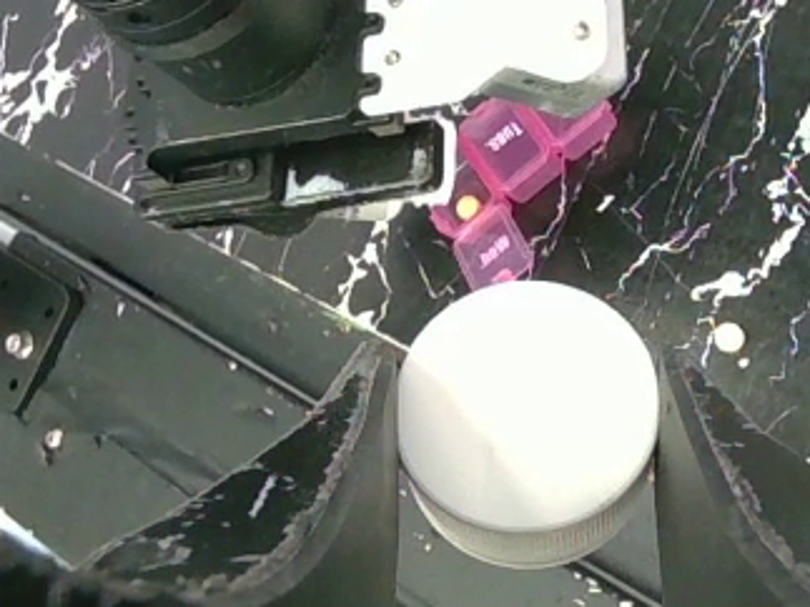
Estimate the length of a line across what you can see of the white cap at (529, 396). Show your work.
Real span ≈ 4.0 cm
Edge pixels: (529, 282), (529, 568)
Apparent span = 568 - 282 = 286 px
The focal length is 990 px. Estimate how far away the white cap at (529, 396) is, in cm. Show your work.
Depth = focal length · real span / apparent span = 990 · 4.0 / 286 = 13.8 cm
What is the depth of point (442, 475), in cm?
13.2
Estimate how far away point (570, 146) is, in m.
0.398
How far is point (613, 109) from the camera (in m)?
0.411
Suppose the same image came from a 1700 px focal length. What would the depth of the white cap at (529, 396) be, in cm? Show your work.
Depth = focal length · real span / apparent span = 1700 · 4.0 / 286 = 23.8 cm
